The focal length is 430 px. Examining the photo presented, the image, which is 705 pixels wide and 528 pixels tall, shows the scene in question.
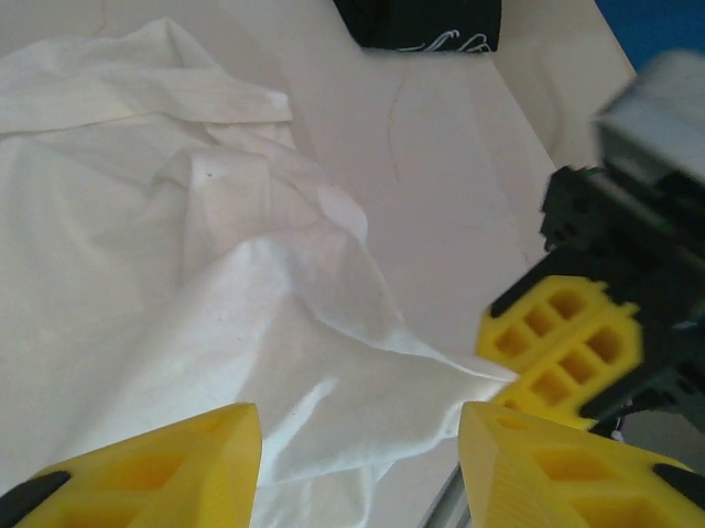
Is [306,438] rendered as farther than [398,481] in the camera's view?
No

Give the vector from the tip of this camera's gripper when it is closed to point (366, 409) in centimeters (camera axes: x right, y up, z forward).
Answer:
(0.3, -2.2, 7.3)

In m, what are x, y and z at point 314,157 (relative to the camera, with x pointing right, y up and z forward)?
(-0.032, 0.088, 0.362)

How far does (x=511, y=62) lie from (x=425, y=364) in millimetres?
626

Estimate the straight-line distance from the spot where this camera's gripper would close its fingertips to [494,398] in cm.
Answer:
7.2

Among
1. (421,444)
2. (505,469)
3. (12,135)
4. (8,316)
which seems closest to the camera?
(505,469)

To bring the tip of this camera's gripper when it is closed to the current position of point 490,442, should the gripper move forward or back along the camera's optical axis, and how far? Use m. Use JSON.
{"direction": "back", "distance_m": 0.019}

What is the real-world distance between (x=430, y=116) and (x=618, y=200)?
35.4 cm

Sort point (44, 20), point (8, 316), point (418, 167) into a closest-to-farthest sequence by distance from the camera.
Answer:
point (8, 316), point (44, 20), point (418, 167)

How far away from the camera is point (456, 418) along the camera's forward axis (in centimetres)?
15.1

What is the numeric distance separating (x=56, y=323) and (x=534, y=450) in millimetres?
241

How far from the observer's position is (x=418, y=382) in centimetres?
15.9

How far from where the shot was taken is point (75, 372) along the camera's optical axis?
22.3cm

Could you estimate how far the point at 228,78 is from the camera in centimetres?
30.8

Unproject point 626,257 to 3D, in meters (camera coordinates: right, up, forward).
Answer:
(0.096, 0.002, 0.152)

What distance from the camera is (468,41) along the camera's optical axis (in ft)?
1.757

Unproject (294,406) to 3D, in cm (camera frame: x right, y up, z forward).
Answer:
(-2.3, -5.7, 17.2)

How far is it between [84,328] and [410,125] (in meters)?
0.350

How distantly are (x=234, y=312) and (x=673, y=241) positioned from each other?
0.527ft

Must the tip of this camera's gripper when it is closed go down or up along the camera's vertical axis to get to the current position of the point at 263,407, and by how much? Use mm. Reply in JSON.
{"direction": "down", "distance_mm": 23}

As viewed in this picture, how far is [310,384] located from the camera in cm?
17.3

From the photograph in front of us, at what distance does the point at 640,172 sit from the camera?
12.4 cm

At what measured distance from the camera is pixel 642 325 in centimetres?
13.7

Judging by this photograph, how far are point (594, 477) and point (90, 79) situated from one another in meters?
0.330

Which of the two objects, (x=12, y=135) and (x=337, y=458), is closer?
(x=337, y=458)

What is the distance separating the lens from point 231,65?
1.134ft

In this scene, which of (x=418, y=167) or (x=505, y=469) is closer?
(x=505, y=469)
